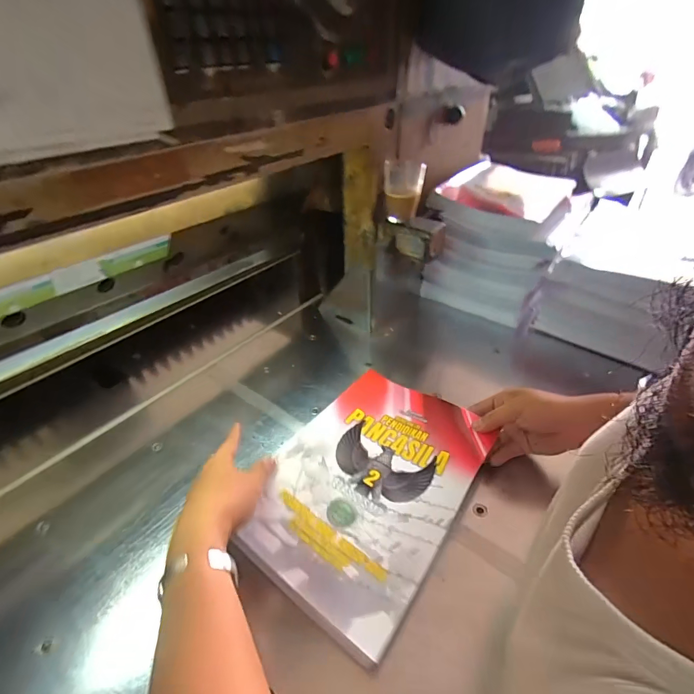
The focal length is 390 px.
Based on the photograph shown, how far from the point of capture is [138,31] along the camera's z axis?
0.282 metres

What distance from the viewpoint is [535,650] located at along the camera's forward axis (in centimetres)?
20.6

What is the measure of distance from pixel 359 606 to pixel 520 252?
0.591 meters

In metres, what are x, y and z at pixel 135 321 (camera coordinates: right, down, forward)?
(-0.305, -0.036, 0.563)

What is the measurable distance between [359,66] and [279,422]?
0.477 metres

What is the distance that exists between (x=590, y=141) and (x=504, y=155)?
36.9 centimetres

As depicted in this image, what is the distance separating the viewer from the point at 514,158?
1640 millimetres

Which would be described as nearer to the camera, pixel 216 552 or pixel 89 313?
pixel 216 552

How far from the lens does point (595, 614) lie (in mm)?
178

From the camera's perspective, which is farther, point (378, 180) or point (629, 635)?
point (378, 180)

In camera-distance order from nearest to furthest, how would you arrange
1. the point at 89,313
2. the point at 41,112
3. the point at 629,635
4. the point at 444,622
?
the point at 629,635 < the point at 41,112 < the point at 444,622 < the point at 89,313

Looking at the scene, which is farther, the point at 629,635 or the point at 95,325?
the point at 95,325

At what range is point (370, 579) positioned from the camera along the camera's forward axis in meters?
0.390

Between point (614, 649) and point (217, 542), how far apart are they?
28.8 cm

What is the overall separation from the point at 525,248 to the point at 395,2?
40.9cm

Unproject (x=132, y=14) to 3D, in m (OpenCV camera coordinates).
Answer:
(-0.151, -0.235, 0.275)

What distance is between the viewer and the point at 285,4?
1.154 feet

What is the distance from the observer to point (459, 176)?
0.801 meters

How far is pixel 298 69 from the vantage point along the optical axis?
1.342ft

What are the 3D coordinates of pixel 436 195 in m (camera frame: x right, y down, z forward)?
(0.175, -0.298, 0.767)

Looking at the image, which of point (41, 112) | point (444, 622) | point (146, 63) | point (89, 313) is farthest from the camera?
point (89, 313)

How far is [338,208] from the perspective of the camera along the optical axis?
71.3cm

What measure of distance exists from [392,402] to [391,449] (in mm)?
89
